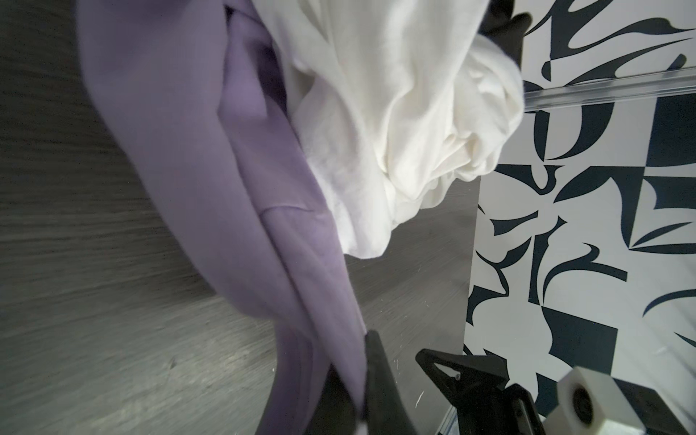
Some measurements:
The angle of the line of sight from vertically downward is 50°.
